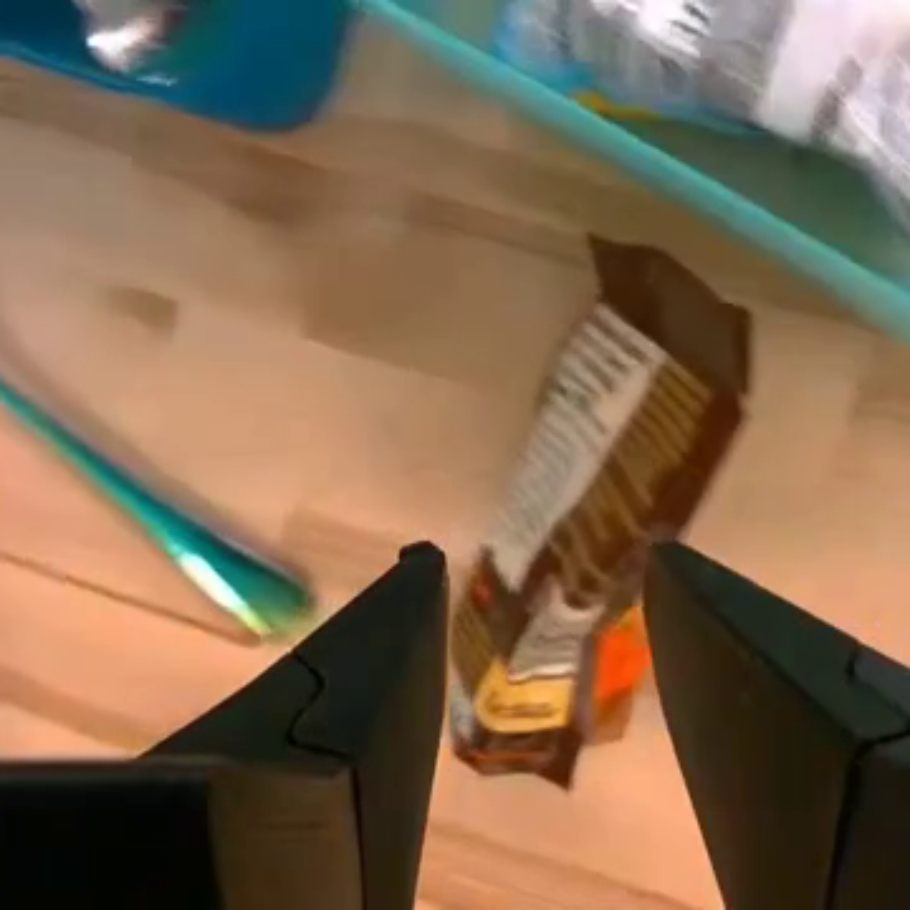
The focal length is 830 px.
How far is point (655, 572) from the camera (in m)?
0.111
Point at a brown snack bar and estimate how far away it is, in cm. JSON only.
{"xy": [590, 542], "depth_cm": 16.1}
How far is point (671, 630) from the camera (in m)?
0.107
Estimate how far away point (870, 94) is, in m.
0.142
